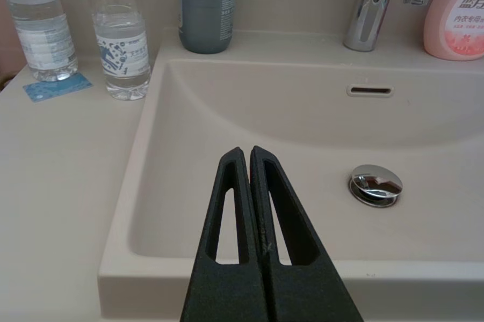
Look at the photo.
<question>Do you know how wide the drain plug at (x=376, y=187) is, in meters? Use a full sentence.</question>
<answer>From the image, the width of the drain plug at (x=376, y=187) is estimated at 0.064 m.</answer>
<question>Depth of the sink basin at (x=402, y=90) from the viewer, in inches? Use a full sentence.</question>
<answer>The depth of the sink basin at (x=402, y=90) is 19.1 in.</answer>
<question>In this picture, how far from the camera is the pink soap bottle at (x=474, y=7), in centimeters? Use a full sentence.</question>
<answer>From the lens, the pink soap bottle at (x=474, y=7) is about 45.0 cm away.</answer>
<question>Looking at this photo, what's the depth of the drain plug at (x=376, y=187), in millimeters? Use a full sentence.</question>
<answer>The distance from the camera to the drain plug at (x=376, y=187) is 452 mm.</answer>
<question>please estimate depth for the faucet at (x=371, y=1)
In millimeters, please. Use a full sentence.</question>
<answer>The faucet at (x=371, y=1) is at a depth of 462 mm.</answer>
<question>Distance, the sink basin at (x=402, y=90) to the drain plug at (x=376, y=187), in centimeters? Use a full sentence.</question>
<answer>The vector from the sink basin at (x=402, y=90) to the drain plug at (x=376, y=187) has a length of 14.8 cm.</answer>
